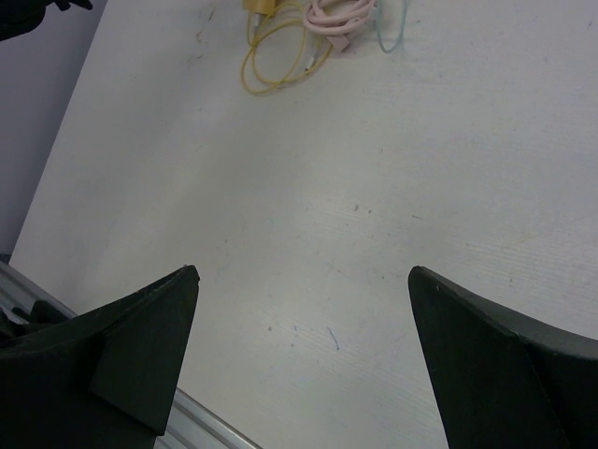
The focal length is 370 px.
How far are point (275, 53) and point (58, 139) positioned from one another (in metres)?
0.482

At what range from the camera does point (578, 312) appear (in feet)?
0.915

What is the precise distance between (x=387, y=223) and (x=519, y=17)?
0.230 m

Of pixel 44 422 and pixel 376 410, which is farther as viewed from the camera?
pixel 376 410

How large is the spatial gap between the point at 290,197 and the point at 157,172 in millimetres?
236

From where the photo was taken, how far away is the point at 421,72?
0.378m

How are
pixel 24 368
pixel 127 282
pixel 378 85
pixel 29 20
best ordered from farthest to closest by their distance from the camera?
1. pixel 127 282
2. pixel 378 85
3. pixel 29 20
4. pixel 24 368

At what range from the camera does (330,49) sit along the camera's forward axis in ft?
1.432

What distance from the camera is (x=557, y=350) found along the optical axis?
0.065 meters

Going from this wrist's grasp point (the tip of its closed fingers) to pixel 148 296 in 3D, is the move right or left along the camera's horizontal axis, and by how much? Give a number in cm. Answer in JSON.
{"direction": "left", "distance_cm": 4.5}

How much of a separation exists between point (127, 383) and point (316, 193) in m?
0.331

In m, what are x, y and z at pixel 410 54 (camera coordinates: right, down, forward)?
(0.111, -0.186, 0.388)

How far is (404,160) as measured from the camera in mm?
368

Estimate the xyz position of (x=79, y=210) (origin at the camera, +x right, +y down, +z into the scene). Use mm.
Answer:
(-380, -34, 610)

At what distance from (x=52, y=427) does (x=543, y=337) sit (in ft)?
0.320

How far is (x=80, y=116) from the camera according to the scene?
2.196 feet

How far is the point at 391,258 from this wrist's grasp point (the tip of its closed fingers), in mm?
221

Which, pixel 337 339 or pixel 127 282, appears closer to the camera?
pixel 337 339

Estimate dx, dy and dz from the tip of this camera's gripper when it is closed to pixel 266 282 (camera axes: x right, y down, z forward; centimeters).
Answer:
(-4.3, 4.1, 26.4)

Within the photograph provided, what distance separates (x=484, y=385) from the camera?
0.287ft

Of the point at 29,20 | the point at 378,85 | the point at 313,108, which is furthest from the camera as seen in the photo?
the point at 313,108

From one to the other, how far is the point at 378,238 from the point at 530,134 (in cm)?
16.2

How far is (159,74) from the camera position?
584 mm

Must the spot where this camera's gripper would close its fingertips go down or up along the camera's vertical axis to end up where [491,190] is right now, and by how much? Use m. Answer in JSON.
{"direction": "up", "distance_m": 0.054}

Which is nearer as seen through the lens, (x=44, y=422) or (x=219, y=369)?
(x=44, y=422)

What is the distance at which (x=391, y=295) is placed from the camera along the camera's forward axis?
34.7cm

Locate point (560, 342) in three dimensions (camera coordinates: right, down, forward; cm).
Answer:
(5.0, 2.2, 7.2)
